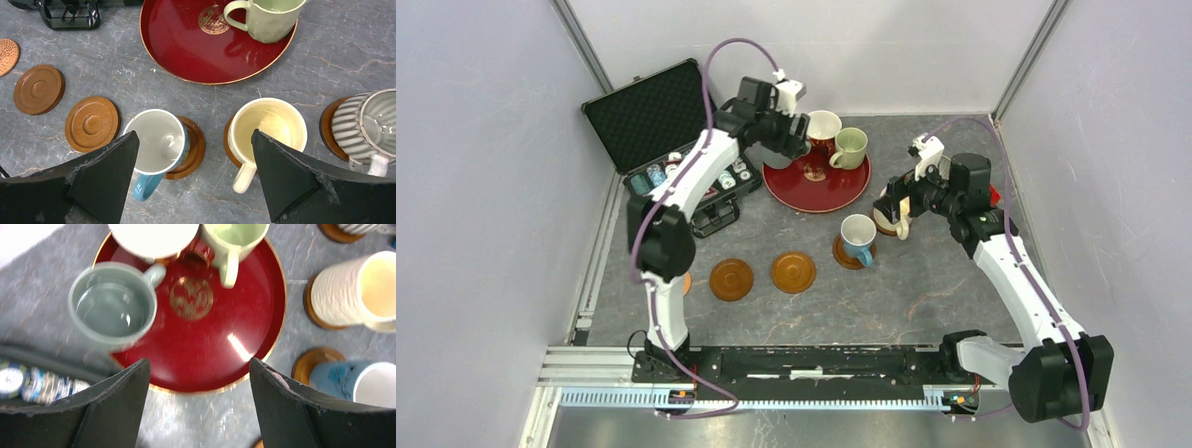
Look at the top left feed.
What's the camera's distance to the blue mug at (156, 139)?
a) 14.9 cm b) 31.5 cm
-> b
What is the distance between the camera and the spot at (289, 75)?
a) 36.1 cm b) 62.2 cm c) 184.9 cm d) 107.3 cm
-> a
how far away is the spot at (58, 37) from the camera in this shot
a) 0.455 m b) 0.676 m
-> a
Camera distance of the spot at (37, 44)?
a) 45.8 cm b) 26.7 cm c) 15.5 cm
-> a
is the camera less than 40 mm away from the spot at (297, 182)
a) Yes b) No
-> b
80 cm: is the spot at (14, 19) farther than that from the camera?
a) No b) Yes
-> a
